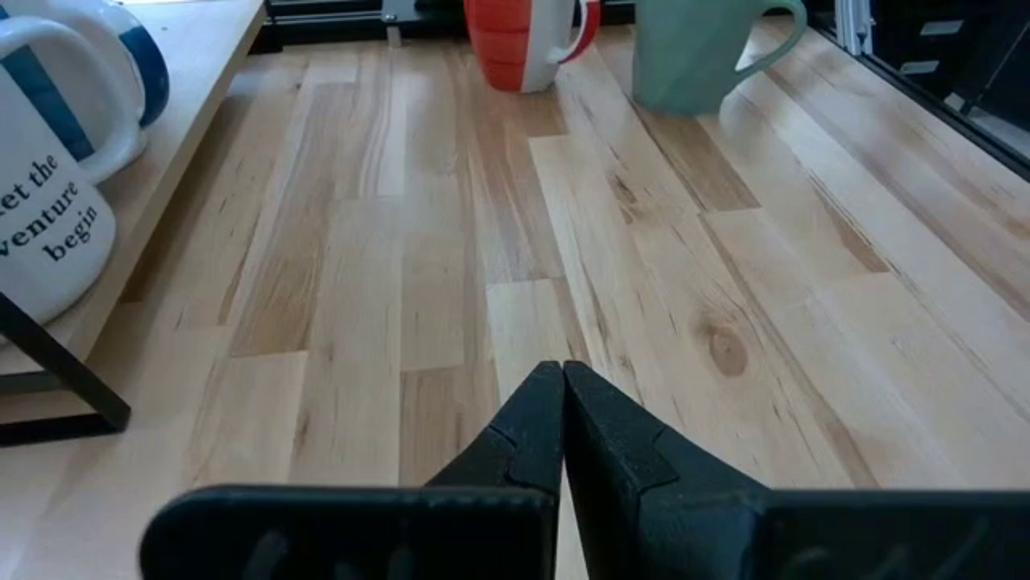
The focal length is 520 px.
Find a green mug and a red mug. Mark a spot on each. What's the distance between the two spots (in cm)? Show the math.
Green mug: pixel (692, 31), depth ≈ 35.1 cm
Red mug: pixel (520, 29), depth ≈ 37.7 cm
Difference across the image ≈ 11.8 cm
Depth difference = 37.7 − 35.1 = 2.6 cm
Distance = √(difference across the image² + depth difference²) = √(11.8² + 2.6²) = 12.1 cm
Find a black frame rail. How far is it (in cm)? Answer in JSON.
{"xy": [66, 376], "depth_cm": 19.2}
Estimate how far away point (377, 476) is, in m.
0.205
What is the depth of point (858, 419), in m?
0.221
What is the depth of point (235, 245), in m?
0.299
